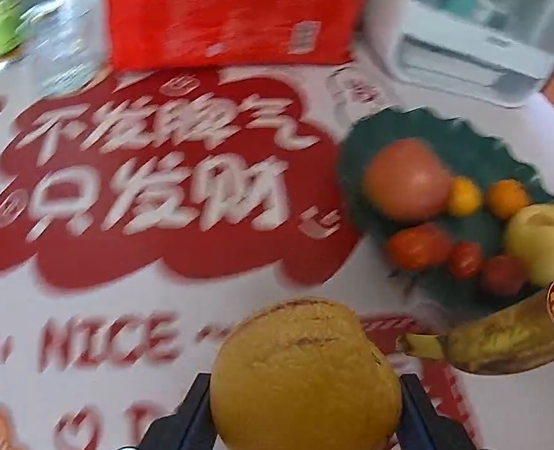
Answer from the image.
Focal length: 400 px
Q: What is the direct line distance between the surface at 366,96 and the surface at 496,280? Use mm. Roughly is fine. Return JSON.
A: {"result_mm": 263}
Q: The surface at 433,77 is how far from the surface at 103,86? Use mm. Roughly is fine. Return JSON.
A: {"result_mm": 402}
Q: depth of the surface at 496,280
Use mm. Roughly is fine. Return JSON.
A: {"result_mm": 255}
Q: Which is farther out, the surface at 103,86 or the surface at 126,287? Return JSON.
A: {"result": "surface at 103,86"}
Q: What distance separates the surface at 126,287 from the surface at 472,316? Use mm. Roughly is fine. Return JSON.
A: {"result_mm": 248}
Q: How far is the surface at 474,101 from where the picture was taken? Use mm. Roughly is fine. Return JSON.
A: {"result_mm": 483}
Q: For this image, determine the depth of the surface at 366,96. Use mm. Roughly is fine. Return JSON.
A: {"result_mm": 429}
